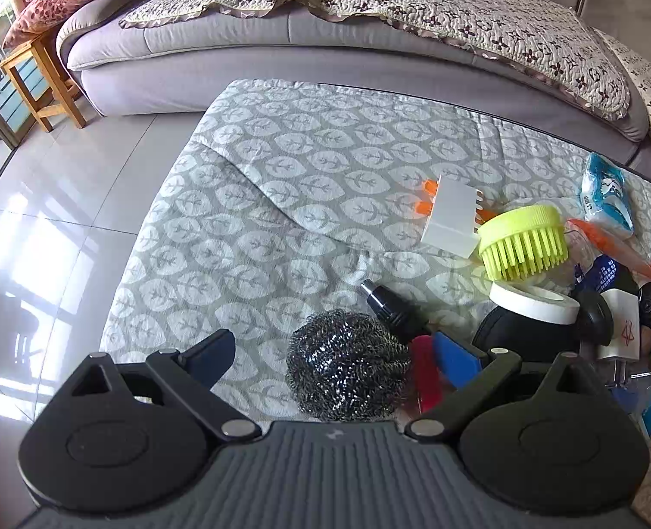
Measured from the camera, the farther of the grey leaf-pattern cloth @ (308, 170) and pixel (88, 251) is pixel (88, 251).
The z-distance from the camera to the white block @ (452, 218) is 16.1 cm.
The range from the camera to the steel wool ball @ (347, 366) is 10.9 cm.
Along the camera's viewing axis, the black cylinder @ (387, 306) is 15.0 cm out.
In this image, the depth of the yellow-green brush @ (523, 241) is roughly 13.6 cm.
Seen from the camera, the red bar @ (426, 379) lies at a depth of 13.4 cm.
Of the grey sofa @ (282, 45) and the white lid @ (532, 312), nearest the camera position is the white lid.
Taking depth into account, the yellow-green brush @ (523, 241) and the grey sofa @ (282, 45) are 59.9 cm apart.
